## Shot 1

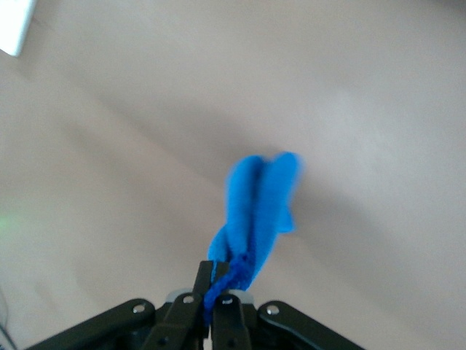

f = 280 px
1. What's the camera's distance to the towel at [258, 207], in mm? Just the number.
248
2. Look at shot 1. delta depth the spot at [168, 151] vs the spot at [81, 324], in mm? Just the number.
458
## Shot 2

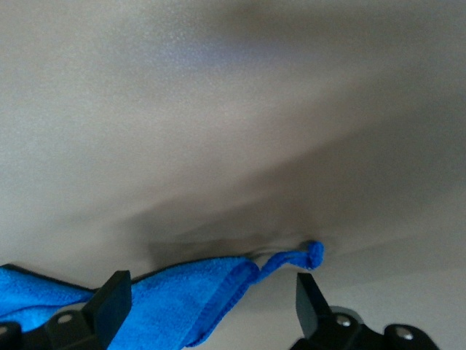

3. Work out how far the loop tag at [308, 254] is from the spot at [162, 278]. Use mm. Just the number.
85
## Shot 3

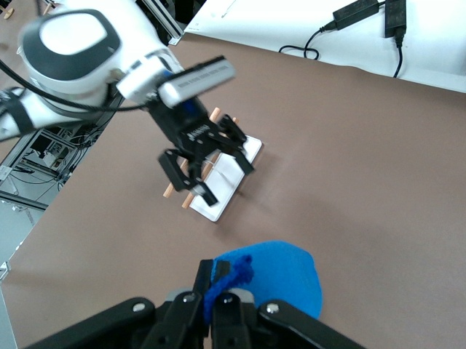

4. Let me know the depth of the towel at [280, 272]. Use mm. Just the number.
173
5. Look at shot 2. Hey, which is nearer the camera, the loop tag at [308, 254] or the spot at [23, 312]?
loop tag at [308, 254]
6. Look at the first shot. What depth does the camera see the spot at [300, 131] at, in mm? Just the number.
483
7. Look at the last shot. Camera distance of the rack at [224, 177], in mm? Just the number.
752
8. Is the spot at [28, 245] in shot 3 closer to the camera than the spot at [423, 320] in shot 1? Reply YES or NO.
NO
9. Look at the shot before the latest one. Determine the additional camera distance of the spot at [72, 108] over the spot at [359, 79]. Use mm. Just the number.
25
